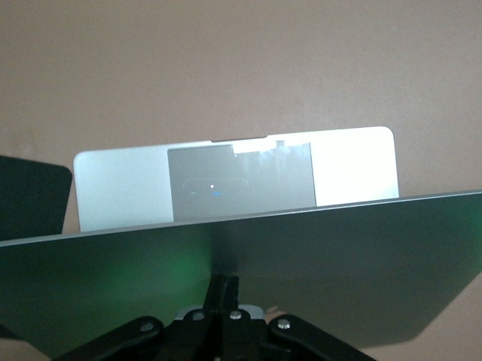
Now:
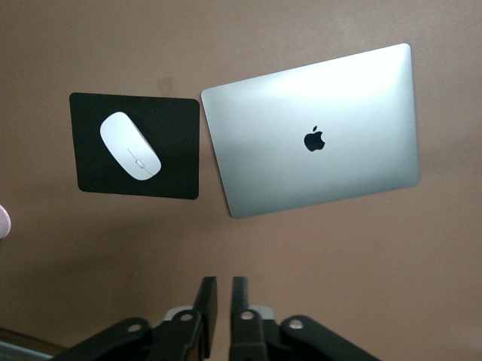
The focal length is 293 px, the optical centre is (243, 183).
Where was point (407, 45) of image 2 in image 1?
[389, 129]
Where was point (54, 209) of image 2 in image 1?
out of view
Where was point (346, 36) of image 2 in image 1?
[306, 108]
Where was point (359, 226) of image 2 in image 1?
out of view
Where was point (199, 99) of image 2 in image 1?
[71, 167]
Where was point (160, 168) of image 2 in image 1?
out of view
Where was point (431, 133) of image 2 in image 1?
hidden
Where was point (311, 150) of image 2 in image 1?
hidden
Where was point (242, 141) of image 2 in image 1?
hidden
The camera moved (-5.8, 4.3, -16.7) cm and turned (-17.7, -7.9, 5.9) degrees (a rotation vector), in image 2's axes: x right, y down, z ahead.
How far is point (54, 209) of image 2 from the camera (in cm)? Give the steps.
In image 1: out of view, so can't triangulate
Depth by eye ≈ 50.7 cm
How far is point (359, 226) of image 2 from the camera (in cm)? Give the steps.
In image 1: out of view, so can't triangulate
Depth by eye ≈ 48.2 cm
